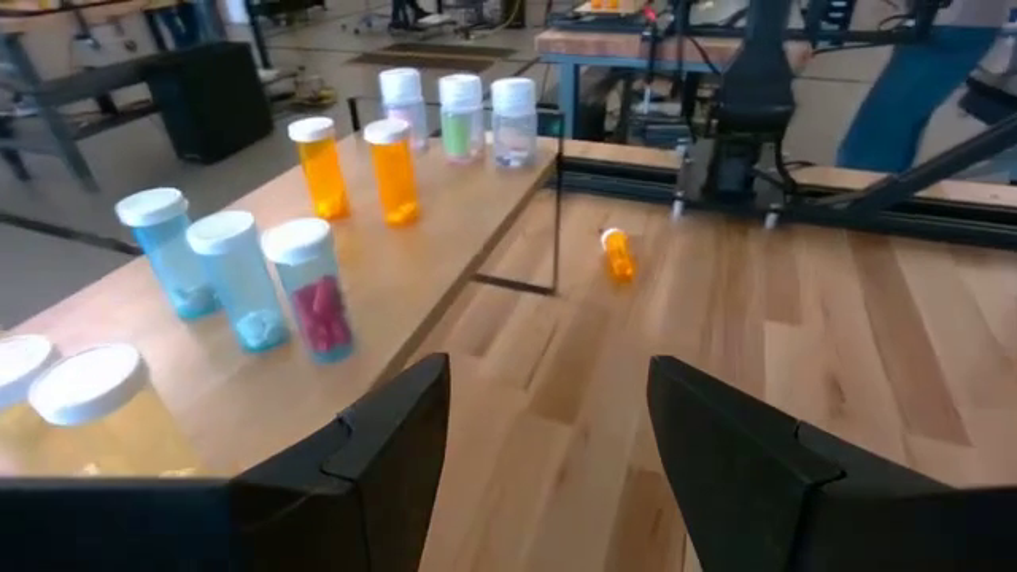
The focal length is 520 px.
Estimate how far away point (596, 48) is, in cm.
156.2
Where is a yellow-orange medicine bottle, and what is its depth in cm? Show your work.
Position in the image: (312, 132)
Endpoints: (308, 118), (333, 218)
Span in the image = sqrt((333 - 308)^2 + (218 - 118)^2) = 103 px
True span ≈ 6.4 cm
Distance from the camera = focal length * true span / span in the image = 520 * 6.4 / 103 = 32.3 cm
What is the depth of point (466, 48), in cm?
461.7
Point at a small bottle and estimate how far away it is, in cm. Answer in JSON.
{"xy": [224, 232], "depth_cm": 21.5}
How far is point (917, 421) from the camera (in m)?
0.375
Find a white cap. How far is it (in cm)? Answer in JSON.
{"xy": [89, 383], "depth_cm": 14.6}
